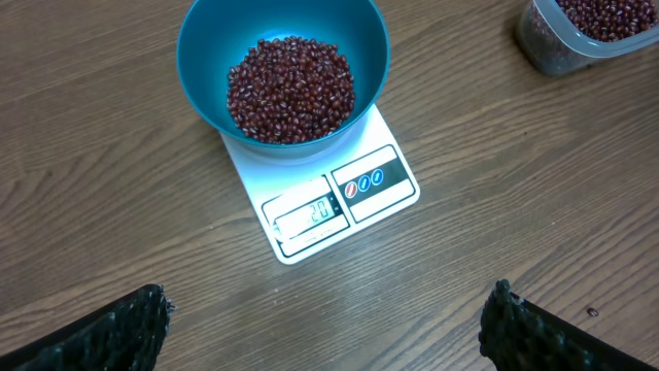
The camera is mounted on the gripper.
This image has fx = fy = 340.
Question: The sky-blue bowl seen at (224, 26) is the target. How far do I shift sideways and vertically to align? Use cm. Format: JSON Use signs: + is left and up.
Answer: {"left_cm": 9.5, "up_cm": 7.0}

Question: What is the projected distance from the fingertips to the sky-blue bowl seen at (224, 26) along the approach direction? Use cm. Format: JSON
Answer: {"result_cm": 26.1}

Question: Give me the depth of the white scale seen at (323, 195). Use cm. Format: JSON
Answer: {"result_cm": 31.8}

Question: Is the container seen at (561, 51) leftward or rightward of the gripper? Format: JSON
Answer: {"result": "right"}

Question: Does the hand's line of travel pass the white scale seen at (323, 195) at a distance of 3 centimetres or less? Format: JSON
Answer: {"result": false}

